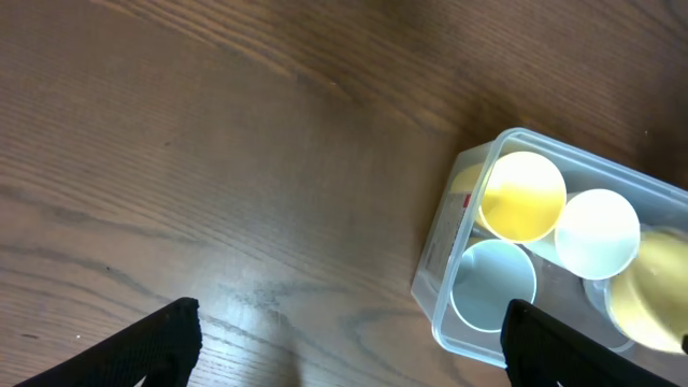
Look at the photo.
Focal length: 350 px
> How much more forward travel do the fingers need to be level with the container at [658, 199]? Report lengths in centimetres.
20.7 cm
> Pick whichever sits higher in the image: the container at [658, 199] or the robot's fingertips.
the container at [658, 199]
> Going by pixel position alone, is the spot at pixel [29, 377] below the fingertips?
yes
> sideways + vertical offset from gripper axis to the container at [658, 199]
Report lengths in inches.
right 11.0 in, down 2.6 in
